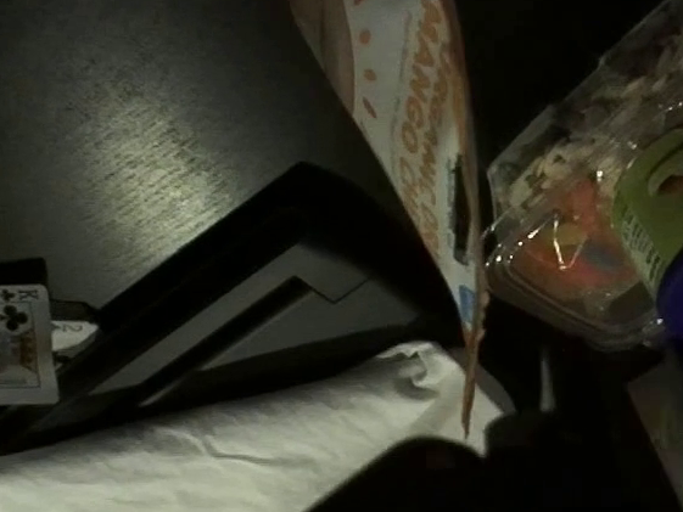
**Question:** The pouch at x=410, y=89 from the point at x=328, y=330, distance? Answer in a sentence.
**Answer:** A straight line from the pouch at x=410, y=89 to the point at x=328, y=330 would be 9.7 inches long.

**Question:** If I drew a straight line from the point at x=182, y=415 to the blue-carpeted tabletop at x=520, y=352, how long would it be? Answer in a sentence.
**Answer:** No blue-carpeted tabletop in view, so I can't say.

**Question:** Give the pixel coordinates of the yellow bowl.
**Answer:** I can't answer that: there isn't a yellow bowl in the photo.

